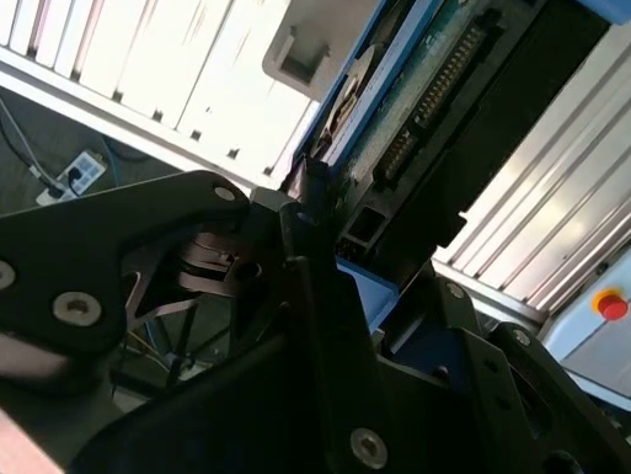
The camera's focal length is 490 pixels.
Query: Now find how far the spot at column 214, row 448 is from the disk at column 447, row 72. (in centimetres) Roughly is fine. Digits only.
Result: 9
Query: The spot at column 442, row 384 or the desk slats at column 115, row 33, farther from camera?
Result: desk slats at column 115, row 33
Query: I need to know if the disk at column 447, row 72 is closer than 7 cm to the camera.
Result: No.
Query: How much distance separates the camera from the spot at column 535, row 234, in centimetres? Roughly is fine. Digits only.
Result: 55
